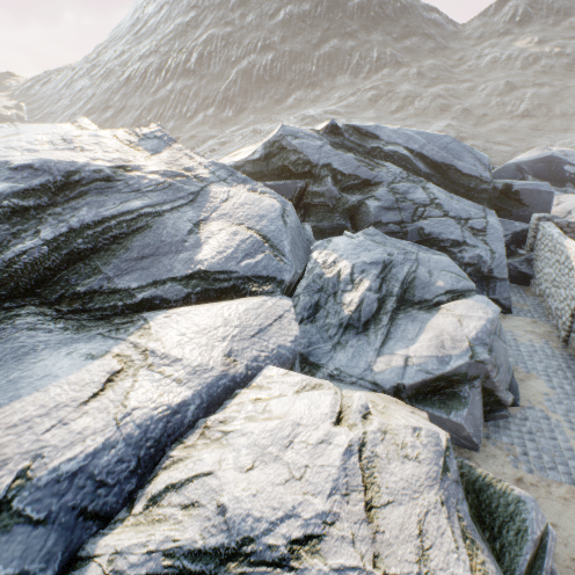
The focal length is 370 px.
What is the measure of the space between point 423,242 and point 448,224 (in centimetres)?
145

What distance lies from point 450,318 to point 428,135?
13.8m

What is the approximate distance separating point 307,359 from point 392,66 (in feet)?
272

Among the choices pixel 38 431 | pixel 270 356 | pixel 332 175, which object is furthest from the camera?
pixel 332 175

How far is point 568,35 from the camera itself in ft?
251

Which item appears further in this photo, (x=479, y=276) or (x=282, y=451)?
(x=479, y=276)

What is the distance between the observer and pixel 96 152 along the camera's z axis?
11.4m

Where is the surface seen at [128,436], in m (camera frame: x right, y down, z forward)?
(-2.26, 2.09, 5.39)

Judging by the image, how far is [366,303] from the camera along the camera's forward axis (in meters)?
10.6

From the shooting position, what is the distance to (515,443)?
9120mm

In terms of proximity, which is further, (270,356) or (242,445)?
(270,356)

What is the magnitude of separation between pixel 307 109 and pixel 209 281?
69.0 metres

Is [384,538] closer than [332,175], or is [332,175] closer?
[384,538]

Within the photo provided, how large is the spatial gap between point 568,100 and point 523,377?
2622 inches

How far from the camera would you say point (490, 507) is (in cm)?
489

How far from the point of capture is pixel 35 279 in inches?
327

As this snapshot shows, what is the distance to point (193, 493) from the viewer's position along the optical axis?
4675mm

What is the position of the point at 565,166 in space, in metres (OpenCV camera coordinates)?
(18.02, -7.93, 23.83)

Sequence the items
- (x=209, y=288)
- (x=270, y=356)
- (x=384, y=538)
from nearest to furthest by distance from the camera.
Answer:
(x=384, y=538) → (x=270, y=356) → (x=209, y=288)

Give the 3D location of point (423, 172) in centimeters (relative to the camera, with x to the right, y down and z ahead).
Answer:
(681, -583, 1830)

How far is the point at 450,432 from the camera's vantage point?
8878mm

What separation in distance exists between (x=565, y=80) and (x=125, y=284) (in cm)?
8292

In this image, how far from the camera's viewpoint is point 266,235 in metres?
10.6
